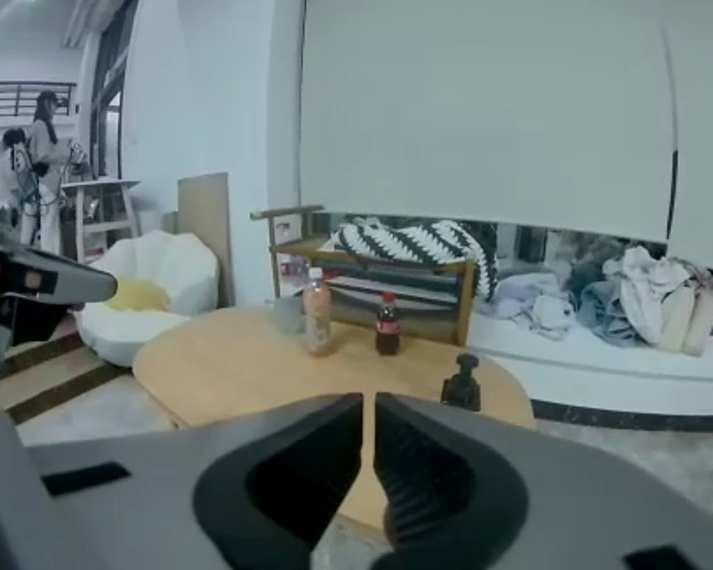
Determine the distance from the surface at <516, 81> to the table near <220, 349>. 135.1 centimetres
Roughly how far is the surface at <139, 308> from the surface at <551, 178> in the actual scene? 199.9 centimetres
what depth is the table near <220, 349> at 68.2 centimetres
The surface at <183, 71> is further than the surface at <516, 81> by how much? 60.7 centimetres
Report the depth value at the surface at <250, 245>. 139.3 centimetres
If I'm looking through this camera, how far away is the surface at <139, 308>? 122.8 centimetres
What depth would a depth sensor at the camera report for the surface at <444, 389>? 43.4 centimetres
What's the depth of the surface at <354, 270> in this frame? 139.0 centimetres
